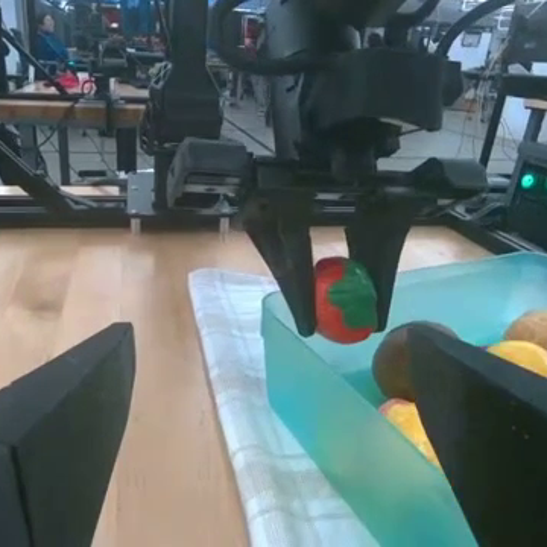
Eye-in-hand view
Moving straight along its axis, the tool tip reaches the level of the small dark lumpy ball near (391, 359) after 15.2 cm.
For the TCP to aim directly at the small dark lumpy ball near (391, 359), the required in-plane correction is 8.9 cm to the right and 9.4 cm down.
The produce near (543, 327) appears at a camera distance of 33.5 cm.
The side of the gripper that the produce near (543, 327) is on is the right.
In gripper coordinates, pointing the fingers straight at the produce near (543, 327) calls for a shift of 21.2 cm to the right and 10.0 cm down.
